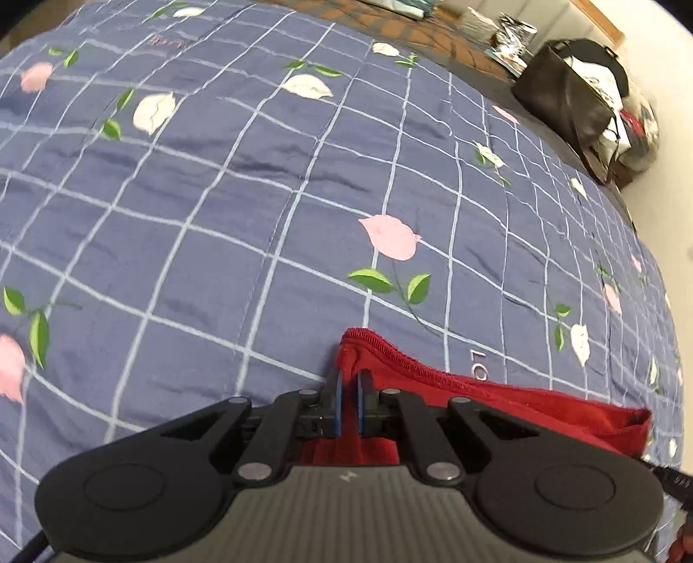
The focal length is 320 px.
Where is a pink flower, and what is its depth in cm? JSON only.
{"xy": [393, 239], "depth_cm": 24.9}
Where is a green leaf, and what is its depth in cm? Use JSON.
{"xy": [371, 278], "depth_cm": 23.0}
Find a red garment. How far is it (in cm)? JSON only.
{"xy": [568, 409], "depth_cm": 22.7}
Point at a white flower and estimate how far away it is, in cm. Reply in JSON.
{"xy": [302, 85], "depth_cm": 28.0}
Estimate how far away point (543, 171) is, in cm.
40.5
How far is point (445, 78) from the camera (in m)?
0.398
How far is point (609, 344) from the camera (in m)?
0.323
